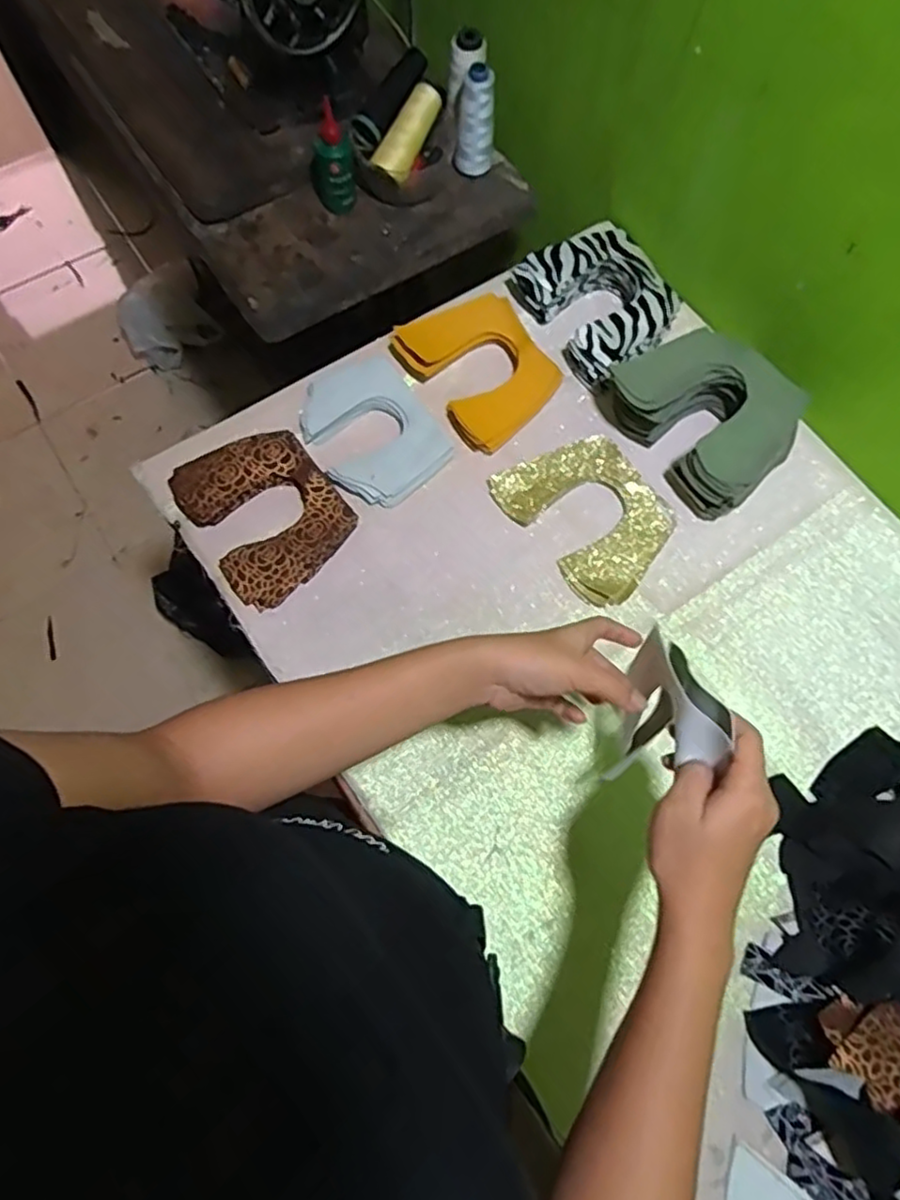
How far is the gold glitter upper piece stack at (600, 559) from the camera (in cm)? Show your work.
Edges: (503, 470), (622, 604)
True size ≈ 17.7 cm
Size in pixels = √((622 - 503)² + (604 - 470)²) = 179 px
Focal length ≈ 680 px
Depth = focal length × true size / size in pixels = 680 × 17.7 / 179 = 67.2 cm
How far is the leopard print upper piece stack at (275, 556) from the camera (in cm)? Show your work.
Edges: (217, 448), (306, 583)
True size ≈ 15.7 cm
Size in pixels = √((306 - 217)² + (583 - 448)²) = 162 px
Depth = focal length × true size / size in pixels = 680 × 15.7 / 162 = 65.9 cm
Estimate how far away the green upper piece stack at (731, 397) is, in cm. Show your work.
Edges: (615, 366), (741, 503)
True size ≈ 18.7 cm
Size in pixels = √((741 - 615)² + (503 - 366)²) = 186 px
Depth = focal length × true size / size in pixels = 680 × 18.7 / 186 = 68.4 cm
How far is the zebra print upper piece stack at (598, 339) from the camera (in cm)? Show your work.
Edges: (550, 244), (639, 354)
True size ≈ 15.4 cm
Size in pixels = √((639 - 550)² + (354 - 244)²) = 141 px
Depth = focal length × true size / size in pixels = 680 × 15.4 / 141 = 74.3 cm
